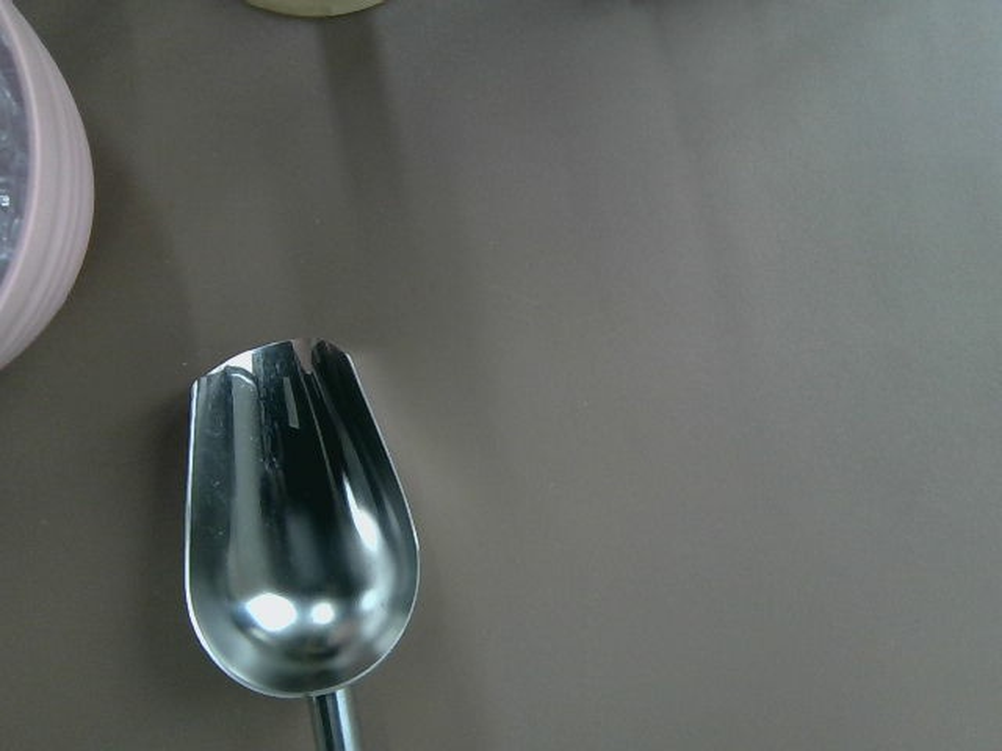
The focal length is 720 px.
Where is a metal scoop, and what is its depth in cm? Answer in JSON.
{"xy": [296, 517], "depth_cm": 31.5}
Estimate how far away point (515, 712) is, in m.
0.338
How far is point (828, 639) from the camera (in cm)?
33.7
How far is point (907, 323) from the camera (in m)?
0.332
